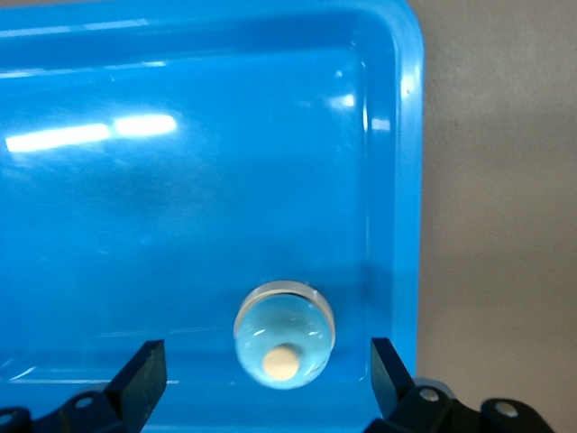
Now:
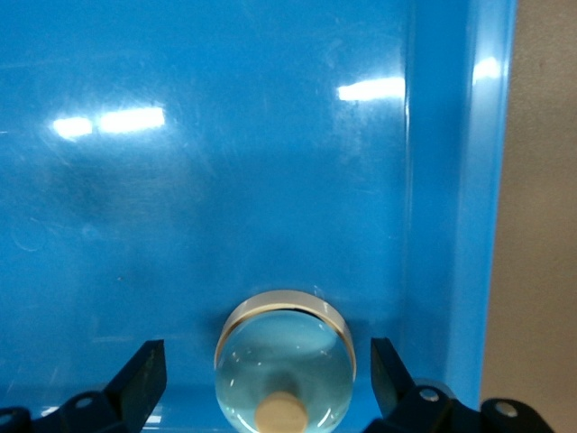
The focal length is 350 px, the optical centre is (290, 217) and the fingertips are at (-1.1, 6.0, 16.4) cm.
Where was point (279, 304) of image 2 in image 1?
[280, 289]
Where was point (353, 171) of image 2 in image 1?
[330, 176]
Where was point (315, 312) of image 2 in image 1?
[305, 295]
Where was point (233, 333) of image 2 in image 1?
[248, 310]
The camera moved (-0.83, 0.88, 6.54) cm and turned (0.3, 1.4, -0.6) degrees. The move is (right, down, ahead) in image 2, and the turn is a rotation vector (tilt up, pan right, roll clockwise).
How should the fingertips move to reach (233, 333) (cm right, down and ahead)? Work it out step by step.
Same point in image 1: (248, 310)
Lens distortion: small
Corrected for the turn = (248, 310) rotated by (-0.3, -1.4, 0.6) degrees = (238, 312)
Parallax in y = 312 - 333 = -21 px
Pixels from centre = 312 - 217 = 95 px
Depth = (focal length * move down - pixels from centre * move ahead) / parallax = (350 * 0.88 - 95 * 6.54) / (-21) = (308 - 621.3) / (-21) = -313.3 / (-21) = 14.9 cm
Right of the camera = (x - centre x) * depth / focal length = (233 - 290) * 14.9 / 350 = -2.4 cm
Down from the camera = (y - centre y) * depth / focal length = (333 - 217) * 14.9 / 350 = 4.9 cm
From the fingertips = (right, down, depth) - fingertips = (-2.4, 4.9, 14.9) - (-1.1, 6.0, 16.4) = (-1.3, -1.1, -1.5) cm
Is that point where the fingertips would close? maybe
